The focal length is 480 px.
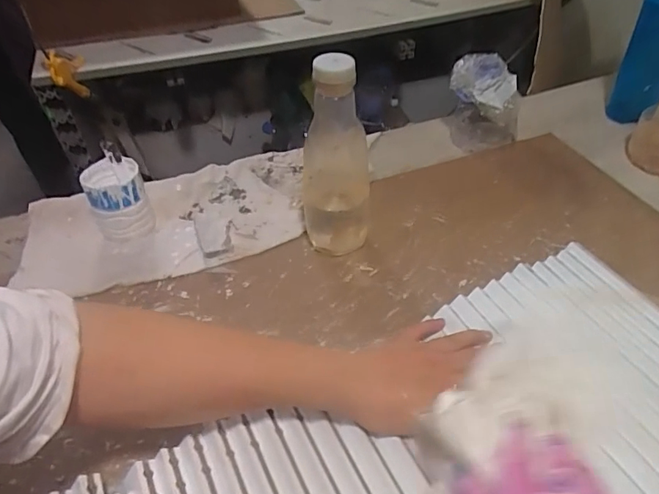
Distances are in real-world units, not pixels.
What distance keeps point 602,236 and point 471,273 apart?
0.633ft

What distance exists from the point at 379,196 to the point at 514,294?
10.06 inches

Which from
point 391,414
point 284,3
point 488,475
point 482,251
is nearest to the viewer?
point 488,475

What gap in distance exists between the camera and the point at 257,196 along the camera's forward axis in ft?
2.257

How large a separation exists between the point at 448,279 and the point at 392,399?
22.4 centimetres

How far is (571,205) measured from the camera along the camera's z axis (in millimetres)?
640

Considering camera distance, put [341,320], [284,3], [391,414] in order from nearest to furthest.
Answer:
[391,414]
[341,320]
[284,3]

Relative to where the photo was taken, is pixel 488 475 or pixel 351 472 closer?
pixel 488 475

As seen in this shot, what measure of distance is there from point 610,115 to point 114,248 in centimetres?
78.9

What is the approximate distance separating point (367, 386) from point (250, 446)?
10.8 cm

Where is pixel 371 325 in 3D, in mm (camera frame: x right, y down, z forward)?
(45, 84, 512)

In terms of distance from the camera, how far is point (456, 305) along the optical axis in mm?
484

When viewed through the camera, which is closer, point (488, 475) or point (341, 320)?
point (488, 475)

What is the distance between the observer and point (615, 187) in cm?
66.3

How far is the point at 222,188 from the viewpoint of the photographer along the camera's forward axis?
708mm

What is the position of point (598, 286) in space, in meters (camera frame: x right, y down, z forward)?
(0.269, 0.040, 0.470)

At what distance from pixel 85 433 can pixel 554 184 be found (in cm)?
63.9

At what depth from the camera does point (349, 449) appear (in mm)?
382

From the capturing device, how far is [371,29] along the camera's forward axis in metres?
1.245

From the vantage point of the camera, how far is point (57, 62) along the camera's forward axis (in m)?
1.046

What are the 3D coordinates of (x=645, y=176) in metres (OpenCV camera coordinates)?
(0.469, -0.104, 0.697)

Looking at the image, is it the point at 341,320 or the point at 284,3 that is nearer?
the point at 341,320

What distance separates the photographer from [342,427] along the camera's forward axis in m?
0.395
